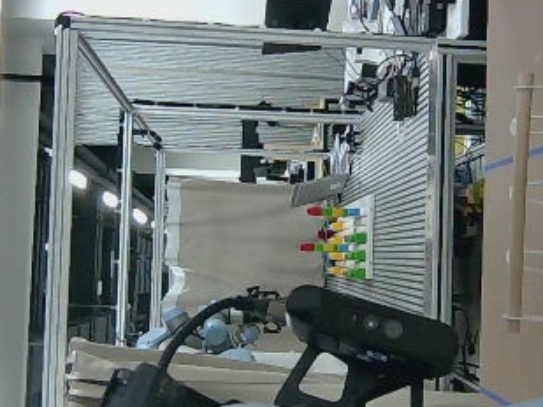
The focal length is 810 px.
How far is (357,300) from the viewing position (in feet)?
1.28

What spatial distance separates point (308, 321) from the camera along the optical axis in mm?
391

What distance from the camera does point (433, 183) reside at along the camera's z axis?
2055mm

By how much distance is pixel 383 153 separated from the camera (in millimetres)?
2701

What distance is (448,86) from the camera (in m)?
2.07

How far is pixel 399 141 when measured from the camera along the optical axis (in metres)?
2.44

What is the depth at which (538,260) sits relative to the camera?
1.17 m

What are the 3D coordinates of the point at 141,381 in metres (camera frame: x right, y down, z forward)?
(-0.060, 0.083, 0.378)

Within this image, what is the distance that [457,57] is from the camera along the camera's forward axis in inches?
81.37

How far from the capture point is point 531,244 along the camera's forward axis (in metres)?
1.21

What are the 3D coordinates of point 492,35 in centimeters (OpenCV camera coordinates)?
(39.4, -29.9, 143.1)
